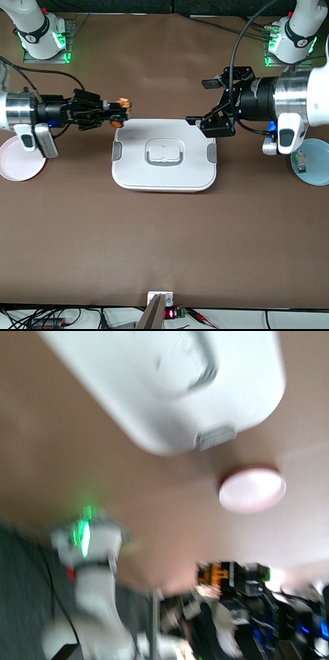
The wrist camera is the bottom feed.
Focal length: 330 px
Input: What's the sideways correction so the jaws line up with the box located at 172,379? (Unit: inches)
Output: 1.0 left
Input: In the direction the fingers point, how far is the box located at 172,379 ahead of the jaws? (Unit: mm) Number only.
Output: 281
